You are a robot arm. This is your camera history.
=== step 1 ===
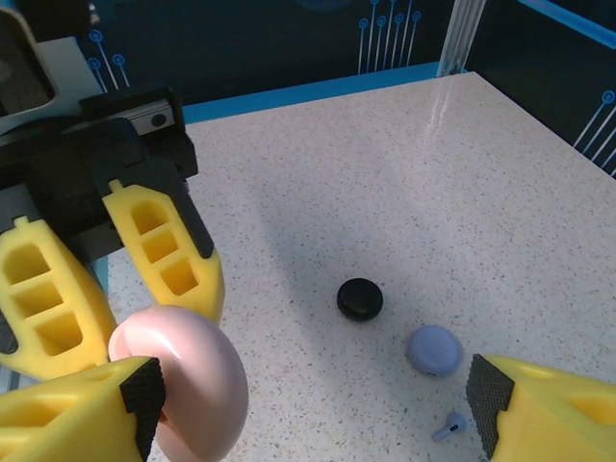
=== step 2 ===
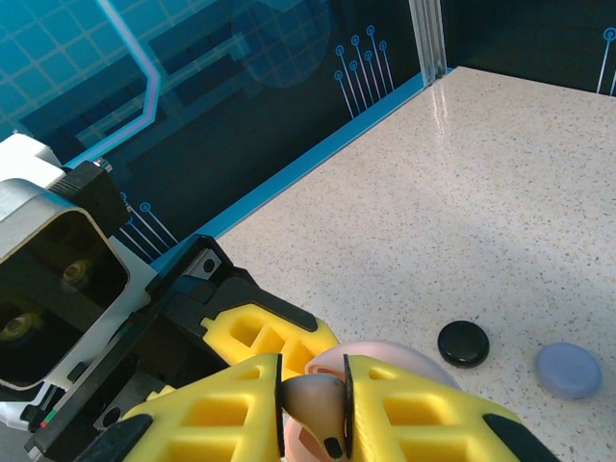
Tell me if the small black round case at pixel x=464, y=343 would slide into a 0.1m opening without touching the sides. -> Yes.
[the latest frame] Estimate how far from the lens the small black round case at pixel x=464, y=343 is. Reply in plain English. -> 0.372m.
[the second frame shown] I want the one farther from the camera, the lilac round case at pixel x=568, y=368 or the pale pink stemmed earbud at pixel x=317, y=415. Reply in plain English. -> The lilac round case.
